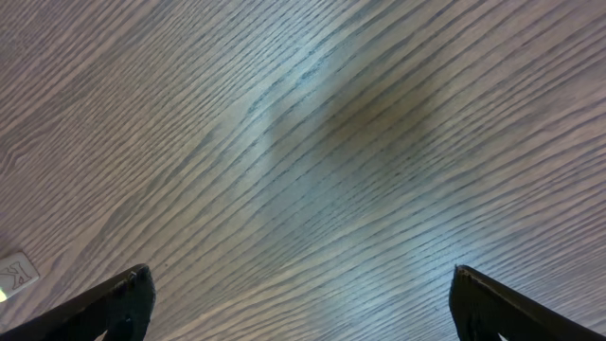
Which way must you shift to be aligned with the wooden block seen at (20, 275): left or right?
Left.
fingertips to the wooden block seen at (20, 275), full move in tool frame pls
Left by 252 mm; down by 129 mm; forward by 135 mm.
